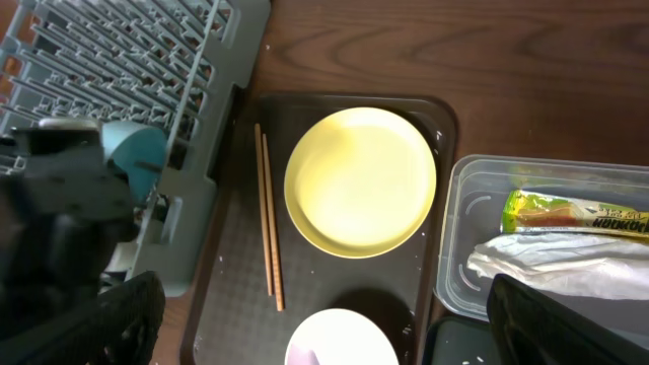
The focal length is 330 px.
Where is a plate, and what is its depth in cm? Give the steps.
Position in the image: (359, 181)
Endpoints: (305, 237), (414, 128)
Size in the image = √((414 − 305)² + (237 − 128)²) = 154 px
True size ≈ 18.7 cm
Distance = focal length × true size / size in the image = 330 × 18.7 / 154 = 40.1 cm
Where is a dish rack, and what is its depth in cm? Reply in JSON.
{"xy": [145, 62], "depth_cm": 58.2}
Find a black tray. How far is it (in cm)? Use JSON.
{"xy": [379, 287], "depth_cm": 37.6}
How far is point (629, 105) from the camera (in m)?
0.337
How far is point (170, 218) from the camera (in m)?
0.426
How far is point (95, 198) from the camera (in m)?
0.223
